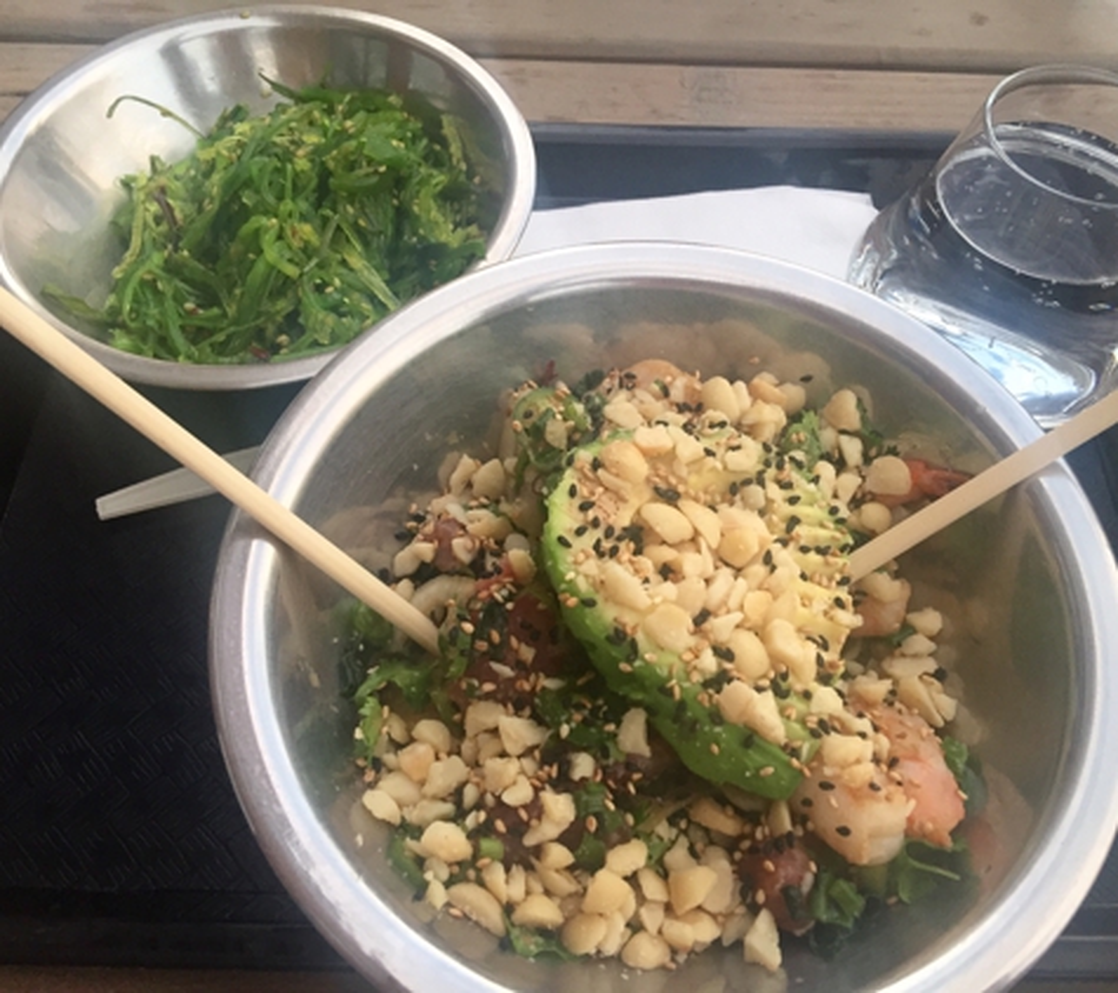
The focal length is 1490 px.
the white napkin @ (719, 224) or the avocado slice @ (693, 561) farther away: The white napkin.
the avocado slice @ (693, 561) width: 6 cm.
